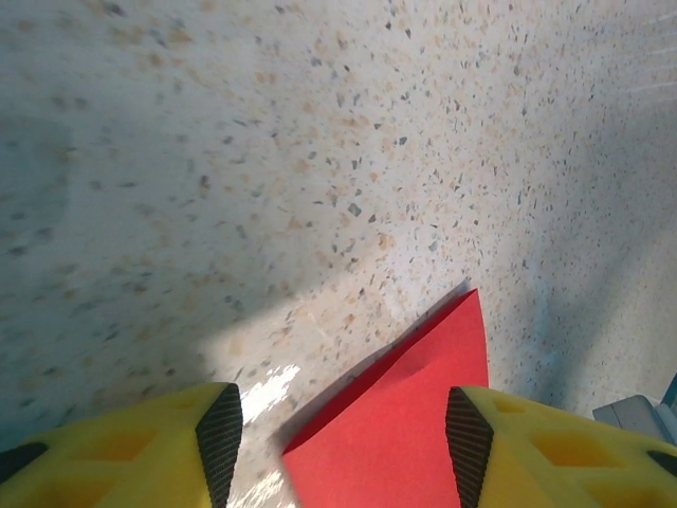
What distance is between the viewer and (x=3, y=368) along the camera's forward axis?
7.1 cm

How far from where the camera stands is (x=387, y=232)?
12.9 centimetres

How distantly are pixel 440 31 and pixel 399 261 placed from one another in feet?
0.247

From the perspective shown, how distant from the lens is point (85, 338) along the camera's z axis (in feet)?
0.256

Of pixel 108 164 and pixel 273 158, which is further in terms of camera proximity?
pixel 273 158

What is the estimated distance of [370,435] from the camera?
13.3 centimetres

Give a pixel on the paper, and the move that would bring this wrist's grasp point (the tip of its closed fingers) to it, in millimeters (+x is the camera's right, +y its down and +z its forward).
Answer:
[407,423], offset (23, 26, 53)

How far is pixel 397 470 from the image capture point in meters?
0.146

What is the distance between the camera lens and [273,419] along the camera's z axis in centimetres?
11.0

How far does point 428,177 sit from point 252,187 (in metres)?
0.066

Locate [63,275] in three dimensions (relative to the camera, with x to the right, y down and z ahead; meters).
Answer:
(-0.050, 0.004, 0.074)

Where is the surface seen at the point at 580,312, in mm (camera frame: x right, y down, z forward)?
(149, 36, 251)

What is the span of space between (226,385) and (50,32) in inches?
2.80

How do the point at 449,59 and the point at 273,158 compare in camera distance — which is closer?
the point at 273,158

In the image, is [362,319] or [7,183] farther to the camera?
[362,319]

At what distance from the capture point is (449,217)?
148 mm

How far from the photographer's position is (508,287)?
185 mm

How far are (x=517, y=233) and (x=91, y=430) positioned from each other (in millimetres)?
172
